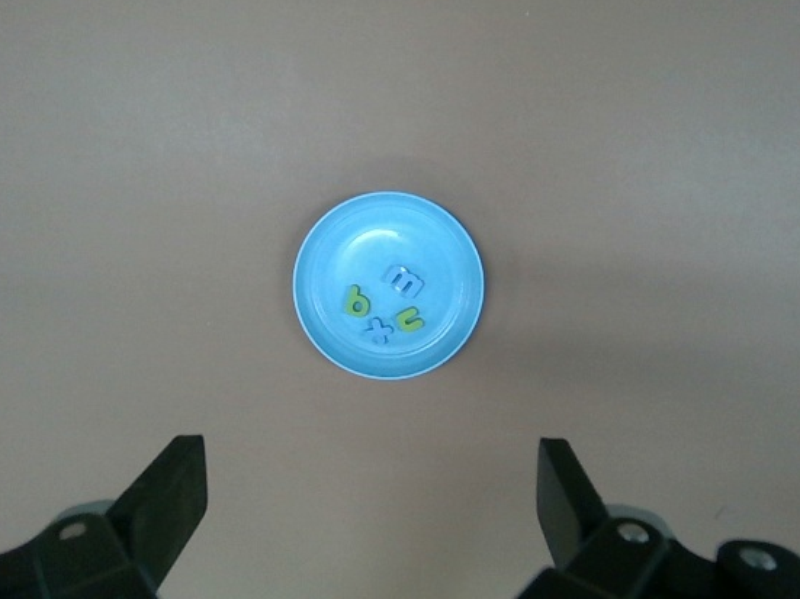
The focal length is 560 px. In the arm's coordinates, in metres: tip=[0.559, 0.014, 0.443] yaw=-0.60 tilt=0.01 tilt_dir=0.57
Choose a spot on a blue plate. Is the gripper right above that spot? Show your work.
Blue plate: pixel (388, 279)
Where the gripper would land: (396, 282)
Error right in the image ~ -0.009 m
Error up in the image ~ 0.004 m
Image right, in the arm's axes = (cos(yaw), sin(yaw)) = (cos(-0.60), sin(-0.60)) = (0.825, -0.565)
Image up, in the arm's axes = (-sin(yaw), cos(yaw)) = (0.565, 0.825)
Move = error right * image right + error up * image up = -0.009 * (0.825, -0.565) + 0.004 * (0.565, 0.825) = (-0.005, 0.008) m
Goal = tip + move = (0.559, 0.014) + (-0.005, 0.008) = (0.554, 0.022) m
Length of the move = sqrt((-0.005)**2 + 0.008**2) = 0.009 m
Lined up (within 0.02 m)? 0.009 < 0.02, so yes
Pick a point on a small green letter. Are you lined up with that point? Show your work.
Small green letter: pixel (359, 305)
Where the gripper would land: (396, 282)
Error right in the image ~ -0.040 m
Error up in the image ~ -0.024 m
Image right, in the arm's axes = (cos(yaw), sin(yaw)) = (cos(-0.60), sin(-0.60)) = (0.825, -0.565)
Image up, in the arm's axes = (-sin(yaw), cos(yaw)) = (0.565, 0.825)
Move = error right * image right + error up * image up = -0.040 * (0.825, -0.565) + (-0.024) * (0.565, 0.825) = (-0.047, 0.003) m
Goal = tip + move = (0.559, 0.014) + (-0.047, 0.003) = (0.512, 0.017) m
Length of the move = sqrt((-0.047)**2 + 0.003**2) = 0.047 m
Lined up (within 0.02 m)? 0.047 >= 0.02, so no
